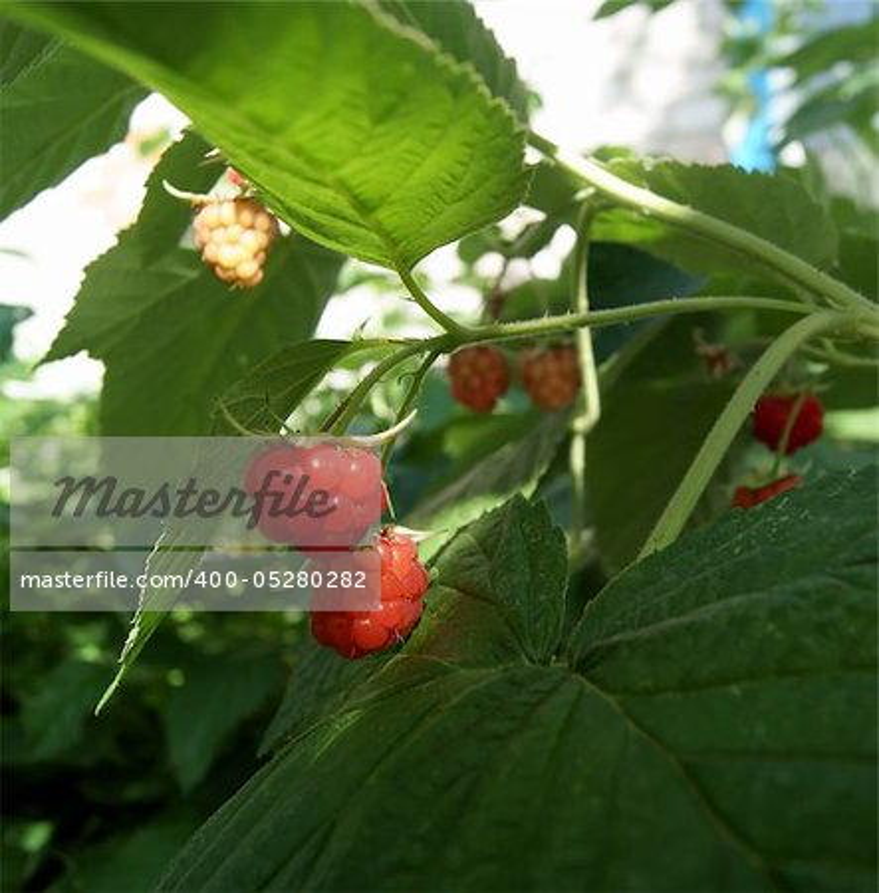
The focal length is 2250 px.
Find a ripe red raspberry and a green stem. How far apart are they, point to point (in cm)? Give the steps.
Ripe red raspberry: at (306, 487), depth ≈ 31.2 cm
Green stem: at (536, 332), depth ≈ 32.0 cm
Difference in the image plane ≈ 3.9 cm
Depth difference = 32.0 - 31.2 = 0.8 cm
Straight-line distance = √(difference in the image plane² + depth difference²) = √(3.9² + 0.8²) = 4.0 cm
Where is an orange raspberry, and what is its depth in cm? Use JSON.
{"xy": [235, 239], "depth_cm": 35.9}
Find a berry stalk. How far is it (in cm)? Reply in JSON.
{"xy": [588, 374], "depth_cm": 40.6}
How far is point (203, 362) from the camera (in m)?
0.426
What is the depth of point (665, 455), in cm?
43.9
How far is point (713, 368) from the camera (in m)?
0.441
